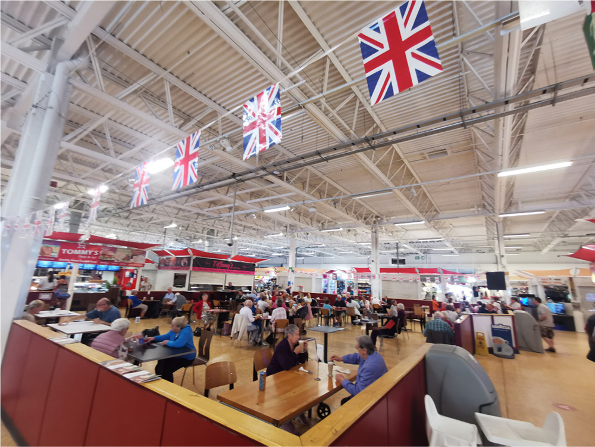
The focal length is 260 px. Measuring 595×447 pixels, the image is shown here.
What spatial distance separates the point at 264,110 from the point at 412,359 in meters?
3.65

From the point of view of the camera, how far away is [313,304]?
45.1ft

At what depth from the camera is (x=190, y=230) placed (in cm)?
2016

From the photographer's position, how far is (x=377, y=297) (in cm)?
1423

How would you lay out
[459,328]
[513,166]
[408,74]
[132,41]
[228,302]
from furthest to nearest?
1. [228,302]
2. [513,166]
3. [459,328]
4. [132,41]
5. [408,74]

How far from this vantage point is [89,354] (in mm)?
2234

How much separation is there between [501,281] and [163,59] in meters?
13.1

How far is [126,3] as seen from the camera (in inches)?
152

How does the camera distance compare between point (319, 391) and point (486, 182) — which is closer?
point (319, 391)

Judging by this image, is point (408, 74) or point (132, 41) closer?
point (408, 74)

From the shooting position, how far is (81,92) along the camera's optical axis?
225 inches

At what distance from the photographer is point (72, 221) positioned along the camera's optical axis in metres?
13.5

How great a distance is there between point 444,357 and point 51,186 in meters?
14.2

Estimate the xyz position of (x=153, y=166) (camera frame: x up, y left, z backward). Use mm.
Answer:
(1401, 3542, -6477)

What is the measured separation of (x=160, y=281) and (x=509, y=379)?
14029mm

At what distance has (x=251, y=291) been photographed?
15875 millimetres

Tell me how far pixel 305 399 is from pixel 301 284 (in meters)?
16.9

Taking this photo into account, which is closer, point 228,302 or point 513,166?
point 513,166

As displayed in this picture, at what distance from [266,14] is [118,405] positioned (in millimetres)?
4857

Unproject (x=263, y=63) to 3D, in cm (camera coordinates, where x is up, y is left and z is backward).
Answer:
(245, 52, -403)

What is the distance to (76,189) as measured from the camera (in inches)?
498

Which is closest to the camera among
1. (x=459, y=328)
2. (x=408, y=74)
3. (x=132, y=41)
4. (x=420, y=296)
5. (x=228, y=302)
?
(x=408, y=74)

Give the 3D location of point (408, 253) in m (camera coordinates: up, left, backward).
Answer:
(-3.14, -11.82, -27.98)
